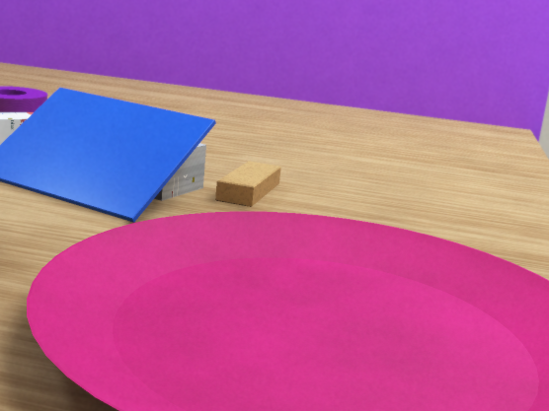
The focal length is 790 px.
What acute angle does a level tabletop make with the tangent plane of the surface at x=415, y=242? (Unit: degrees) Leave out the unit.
27
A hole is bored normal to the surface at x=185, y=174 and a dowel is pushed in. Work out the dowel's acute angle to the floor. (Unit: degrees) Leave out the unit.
0
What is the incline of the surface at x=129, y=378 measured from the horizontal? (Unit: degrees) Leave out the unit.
21
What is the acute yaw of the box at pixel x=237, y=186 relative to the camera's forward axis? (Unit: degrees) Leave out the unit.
14
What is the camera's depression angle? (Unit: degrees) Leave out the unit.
16
